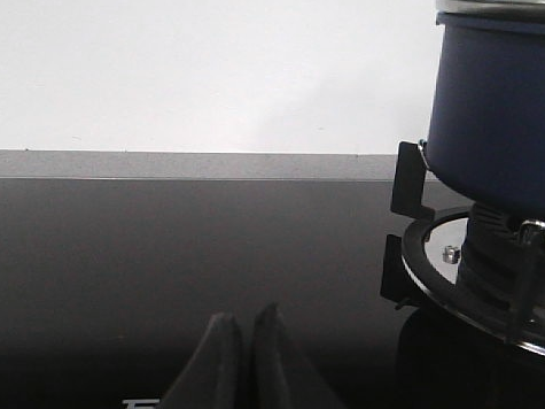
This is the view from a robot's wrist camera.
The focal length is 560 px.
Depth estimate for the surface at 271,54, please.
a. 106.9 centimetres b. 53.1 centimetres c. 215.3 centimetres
b
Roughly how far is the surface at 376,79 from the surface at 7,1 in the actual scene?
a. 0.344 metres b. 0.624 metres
a
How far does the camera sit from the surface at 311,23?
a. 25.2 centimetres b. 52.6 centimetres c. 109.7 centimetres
b
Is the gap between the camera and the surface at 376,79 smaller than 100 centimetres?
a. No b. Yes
b
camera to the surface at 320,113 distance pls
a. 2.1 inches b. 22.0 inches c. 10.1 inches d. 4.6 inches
b
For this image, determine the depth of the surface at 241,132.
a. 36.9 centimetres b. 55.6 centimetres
b
